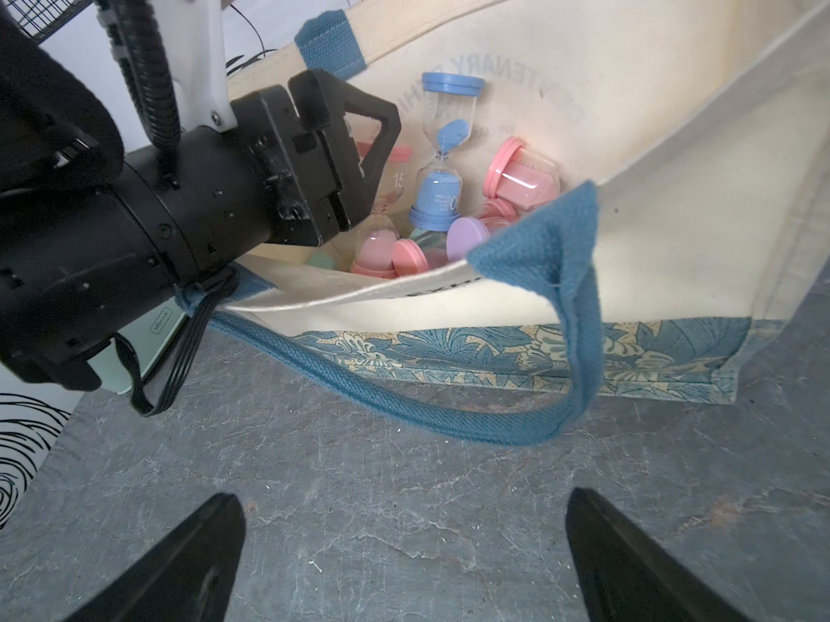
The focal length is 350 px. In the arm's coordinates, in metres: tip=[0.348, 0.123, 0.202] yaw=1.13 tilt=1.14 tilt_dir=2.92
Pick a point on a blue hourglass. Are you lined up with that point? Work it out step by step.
Blue hourglass: at (441, 161)
Spot straight below the gripper: (524, 551)
Offset right in the image ≈ 0.001 m
Offset up in the image ≈ 0.238 m
Image right, in the arm's axes = (cos(yaw), sin(yaw)) = (cos(1.13), sin(1.13)) = (0.427, 0.904)
Image up, in the arm's axes = (-sin(yaw), cos(yaw)) = (-0.904, 0.427)
Move = offset right × image right + offset up × image up = 0.001 × (0.427, 0.904) + 0.238 × (-0.904, 0.427) = (-0.215, 0.103) m
New position = tip + move = (0.348, 0.123) + (-0.215, 0.103) = (0.133, 0.226) m
Distance to move = √((-0.215)² + 0.103²) = 0.238 m
Lined up (within 0.02 m)? 0.238 ≥ 0.02, so no
